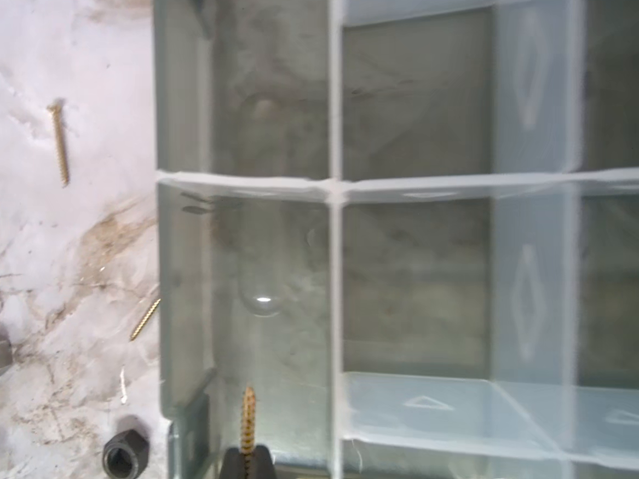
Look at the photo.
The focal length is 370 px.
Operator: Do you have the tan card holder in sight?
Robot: No
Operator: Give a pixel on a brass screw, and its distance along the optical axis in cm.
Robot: (248, 414), 9.4 cm
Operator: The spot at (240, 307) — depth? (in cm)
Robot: Approximately 17.5 cm
